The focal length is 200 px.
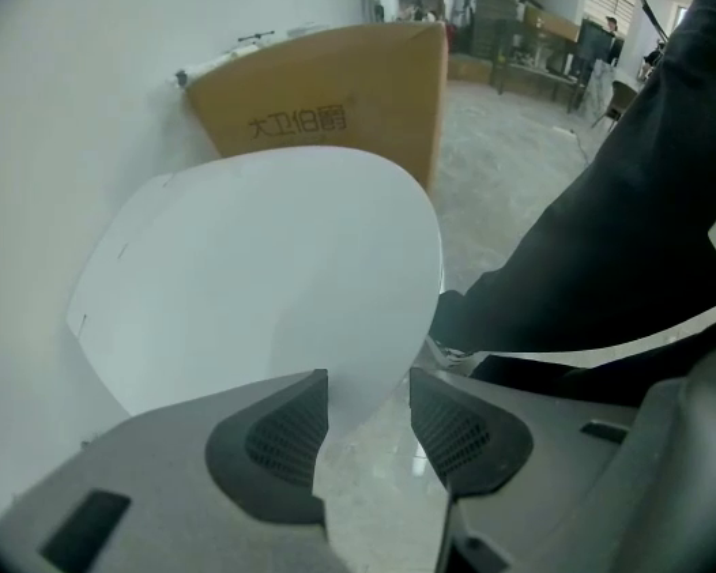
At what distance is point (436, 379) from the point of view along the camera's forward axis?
3.36 inches

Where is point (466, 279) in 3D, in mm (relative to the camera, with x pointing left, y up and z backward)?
(-375, 20, -662)

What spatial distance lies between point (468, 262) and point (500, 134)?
1201mm

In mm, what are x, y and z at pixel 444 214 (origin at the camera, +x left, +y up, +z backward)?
(-363, 301, -789)

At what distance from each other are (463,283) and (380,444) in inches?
22.23

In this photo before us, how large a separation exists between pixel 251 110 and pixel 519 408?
0.82m

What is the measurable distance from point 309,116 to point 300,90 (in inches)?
3.17

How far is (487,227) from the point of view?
2.420 feet

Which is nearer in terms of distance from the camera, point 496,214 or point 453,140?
point 496,214

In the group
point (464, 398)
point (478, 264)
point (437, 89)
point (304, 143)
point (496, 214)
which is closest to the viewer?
point (464, 398)

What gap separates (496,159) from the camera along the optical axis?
918mm

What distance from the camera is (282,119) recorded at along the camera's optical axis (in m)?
0.50

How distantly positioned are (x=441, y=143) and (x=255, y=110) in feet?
3.46

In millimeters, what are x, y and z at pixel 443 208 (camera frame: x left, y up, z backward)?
(-365, 331, -803)

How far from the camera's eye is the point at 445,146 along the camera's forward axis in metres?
1.01

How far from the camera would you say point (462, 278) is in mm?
665

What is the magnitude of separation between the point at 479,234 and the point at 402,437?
0.76 metres

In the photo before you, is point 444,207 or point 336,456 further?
point 444,207

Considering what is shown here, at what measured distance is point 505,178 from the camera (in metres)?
0.84

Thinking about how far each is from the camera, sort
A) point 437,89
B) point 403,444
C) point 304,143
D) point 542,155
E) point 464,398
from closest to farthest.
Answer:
point 464,398 → point 437,89 → point 403,444 → point 304,143 → point 542,155

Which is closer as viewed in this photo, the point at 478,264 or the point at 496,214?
the point at 478,264

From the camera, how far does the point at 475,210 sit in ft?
2.57

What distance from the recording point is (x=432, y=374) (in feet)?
0.30
